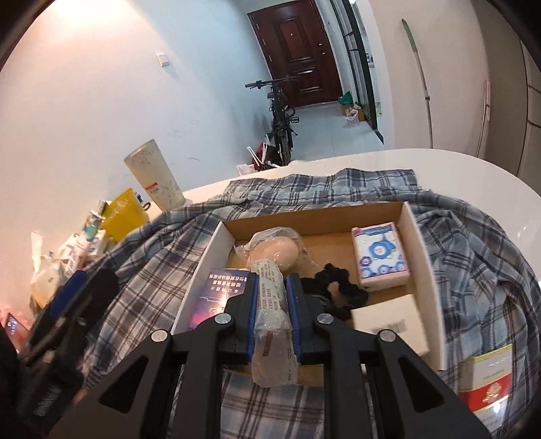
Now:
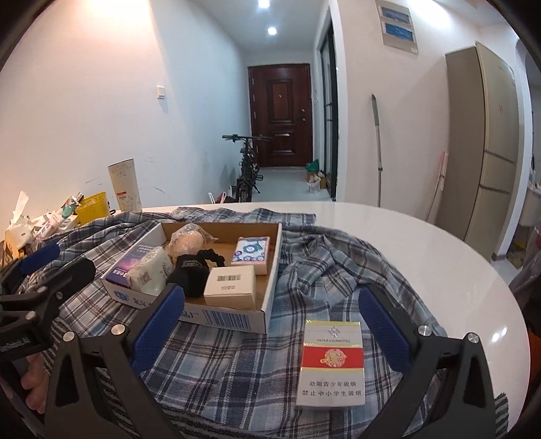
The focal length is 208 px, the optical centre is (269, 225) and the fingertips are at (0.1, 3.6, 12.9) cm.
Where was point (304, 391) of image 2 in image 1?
out of view
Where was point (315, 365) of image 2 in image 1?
[480, 406]
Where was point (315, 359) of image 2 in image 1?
[480, 401]
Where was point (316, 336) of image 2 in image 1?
[482, 375]
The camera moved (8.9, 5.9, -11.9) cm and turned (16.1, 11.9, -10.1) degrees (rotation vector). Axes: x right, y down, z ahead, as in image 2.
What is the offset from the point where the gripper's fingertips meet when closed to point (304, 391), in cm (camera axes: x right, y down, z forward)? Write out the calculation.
Match in image 1: out of view, so can't triangulate
Depth by eye: about 12.2 cm
Right of the camera: about 2.7 cm
Down from the camera: about 12.9 cm
Offset = (right, down, depth) - fingertips = (2.7, 12.9, 12.2) - (0.1, 3.6, 12.9) = (2.6, 9.3, -0.7) cm
Between the fingers? no
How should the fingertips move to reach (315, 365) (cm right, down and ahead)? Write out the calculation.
Match in image 1: (480, 406)
Lens distortion: too large to triangulate
Depth by eye: about 14.2 cm
Right of the camera: about 3.9 cm
Down from the camera: about 11.7 cm
Offset = (right, down, depth) - fingertips = (3.9, 11.7, 14.2) - (0.1, 3.6, 12.9) = (3.8, 8.1, 1.3) cm
Between the fingers? no
